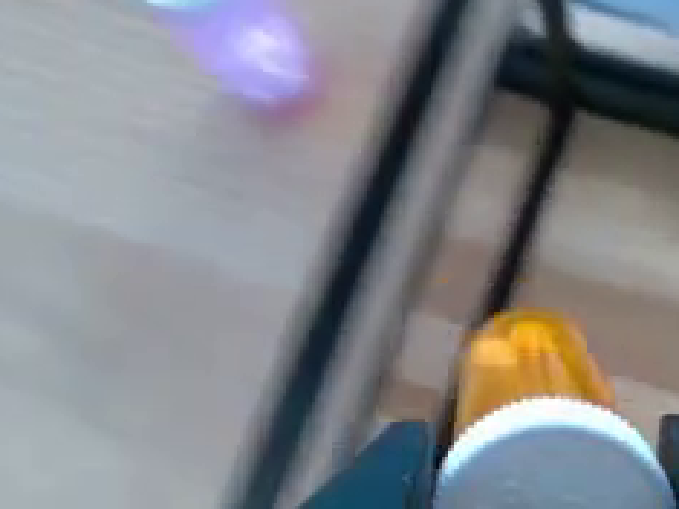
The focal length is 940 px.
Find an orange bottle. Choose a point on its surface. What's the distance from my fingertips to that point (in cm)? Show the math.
Where the fingertips would meet: pixel (555, 456), depth ~ 10.9 cm
Orange bottle: pixel (533, 498), depth ~ 9.4 cm
Ahead = object depth - fingertip depth = 9.4 - 10.9 = -1.5 cm
Right of the fingertips ~ -0.4 cm
Down from the fingertips ~ 0.2 cm
Total distance = sqrt(ahead**2 + right**2 + down**2) = sqrt((-1.5)**2 + (-0.4)**2 + 0.2**2) = 1.6 cm
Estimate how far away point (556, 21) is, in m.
0.321
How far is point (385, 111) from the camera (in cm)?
22.8
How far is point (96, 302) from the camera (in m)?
0.230
